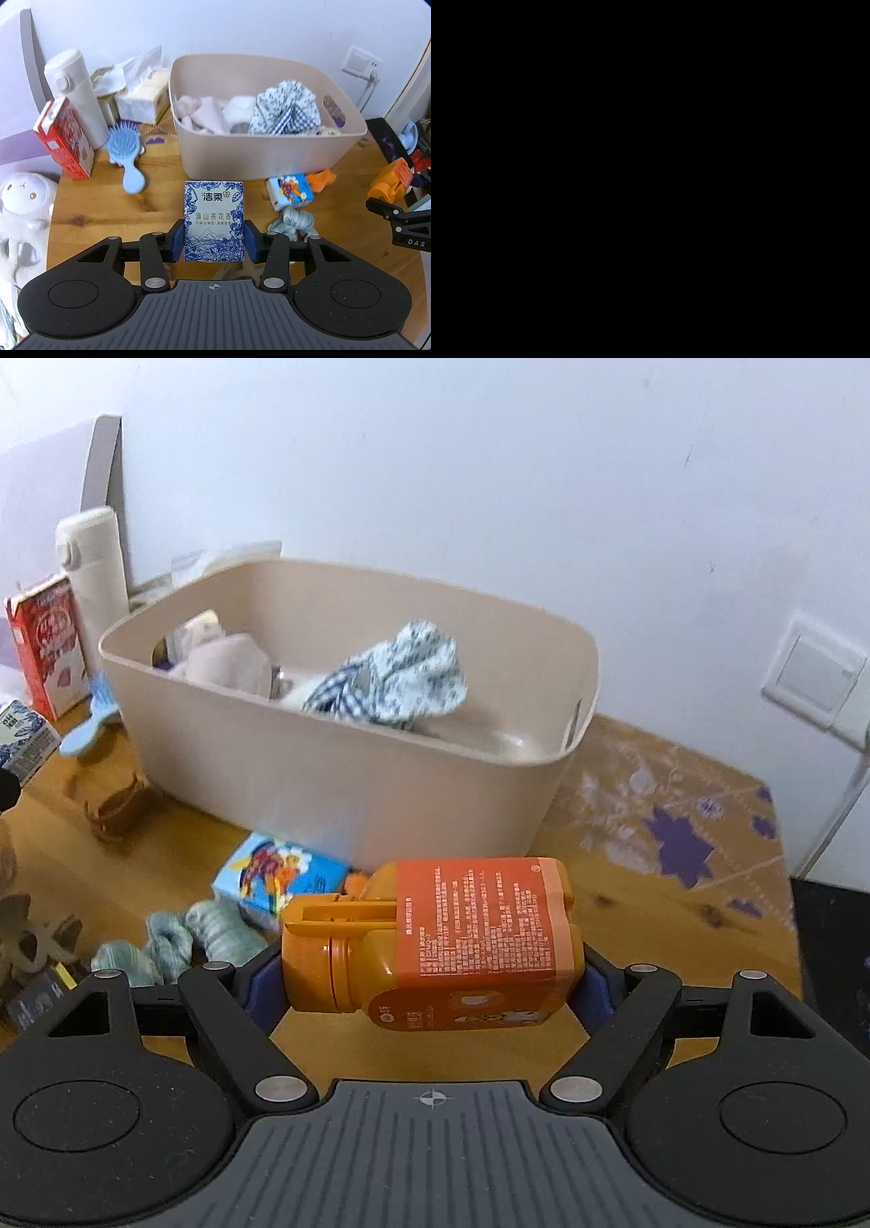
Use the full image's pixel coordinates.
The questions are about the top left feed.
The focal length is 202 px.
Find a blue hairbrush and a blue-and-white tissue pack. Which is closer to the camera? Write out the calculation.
Blue hairbrush: at (126, 150), depth: about 29.7 cm
Blue-and-white tissue pack: at (214, 220), depth: about 13.9 cm
Depths: 13.9 < 29.7
Closer: blue-and-white tissue pack
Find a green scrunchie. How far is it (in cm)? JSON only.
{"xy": [293, 222], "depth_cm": 26.1}
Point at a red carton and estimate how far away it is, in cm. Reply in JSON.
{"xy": [64, 140], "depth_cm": 21.2}
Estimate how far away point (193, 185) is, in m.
0.14
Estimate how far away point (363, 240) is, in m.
0.27
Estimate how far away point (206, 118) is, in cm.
26.7
